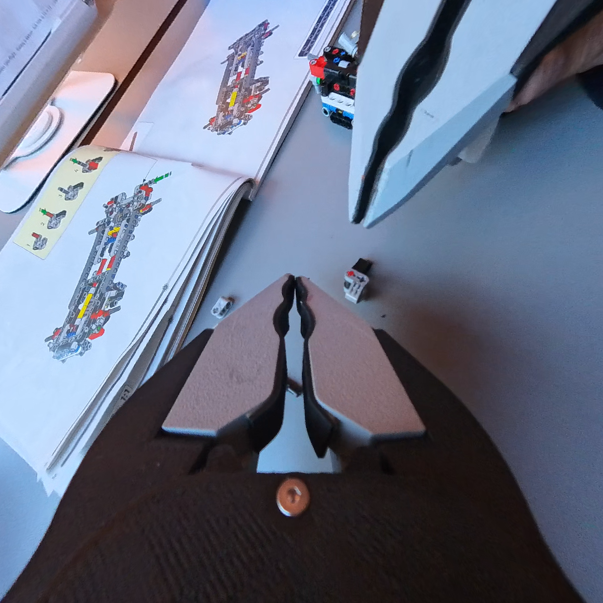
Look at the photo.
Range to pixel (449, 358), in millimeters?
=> 154 millimeters
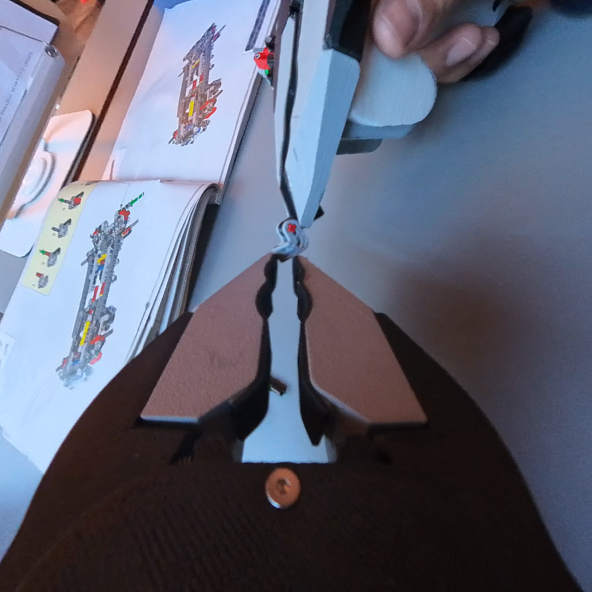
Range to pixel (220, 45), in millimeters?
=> 291 millimeters
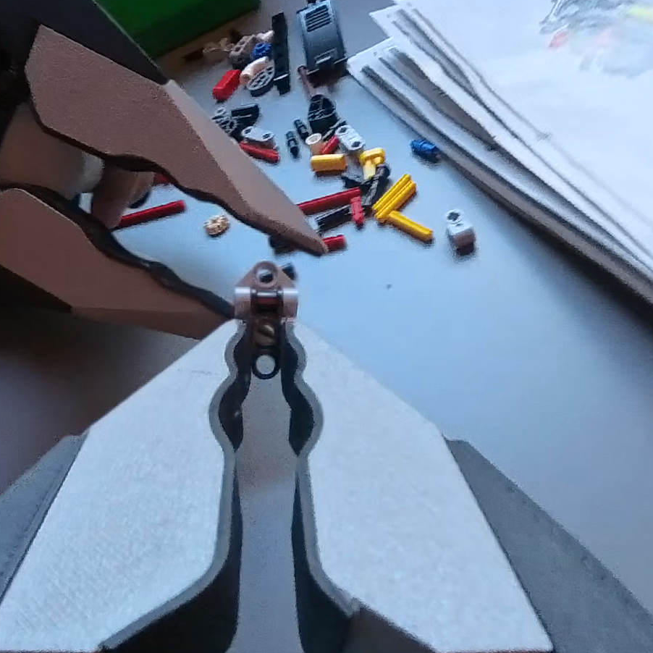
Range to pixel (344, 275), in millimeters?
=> 247 millimeters
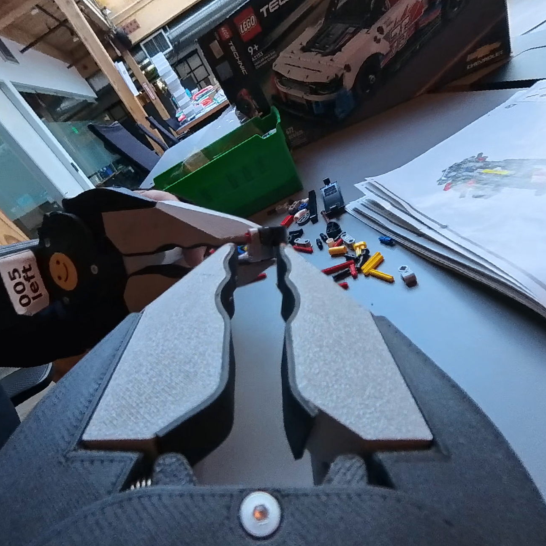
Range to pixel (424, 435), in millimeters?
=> 65 millimeters
